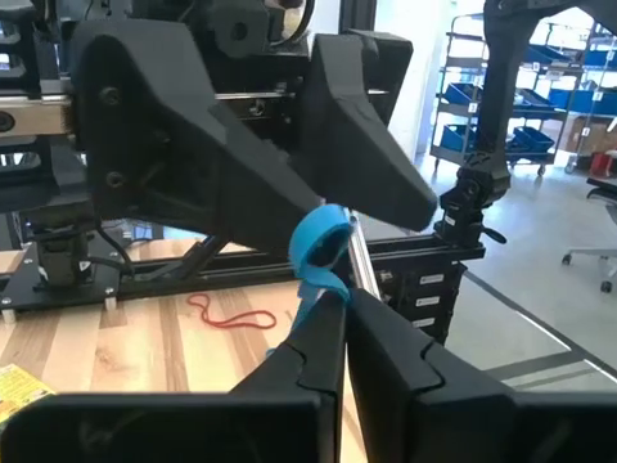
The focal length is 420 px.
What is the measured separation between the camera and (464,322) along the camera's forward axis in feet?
6.874

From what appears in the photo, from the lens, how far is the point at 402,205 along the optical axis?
123 mm

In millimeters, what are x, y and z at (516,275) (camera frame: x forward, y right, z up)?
(2615, 1313, -281)

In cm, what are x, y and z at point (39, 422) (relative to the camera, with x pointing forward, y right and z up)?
(3.5, -2.3, -1.6)

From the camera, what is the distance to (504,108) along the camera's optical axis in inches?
24.60

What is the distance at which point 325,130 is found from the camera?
0.489ft

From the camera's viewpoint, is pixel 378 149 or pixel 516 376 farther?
pixel 516 376

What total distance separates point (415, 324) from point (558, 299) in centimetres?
210.7

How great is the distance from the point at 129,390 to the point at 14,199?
31.0 cm

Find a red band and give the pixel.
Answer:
(233, 315)

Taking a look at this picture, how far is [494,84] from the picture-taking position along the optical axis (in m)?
0.623

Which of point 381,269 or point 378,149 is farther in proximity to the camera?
point 381,269

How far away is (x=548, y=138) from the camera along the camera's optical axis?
15.740ft

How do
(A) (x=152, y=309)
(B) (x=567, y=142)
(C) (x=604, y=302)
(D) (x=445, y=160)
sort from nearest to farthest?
(A) (x=152, y=309), (C) (x=604, y=302), (D) (x=445, y=160), (B) (x=567, y=142)

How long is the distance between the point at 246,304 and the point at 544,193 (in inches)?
188.84

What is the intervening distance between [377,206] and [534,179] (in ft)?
18.514

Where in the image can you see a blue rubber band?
[320, 245]

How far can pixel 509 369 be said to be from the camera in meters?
1.771

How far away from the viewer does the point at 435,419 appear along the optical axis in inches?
2.03
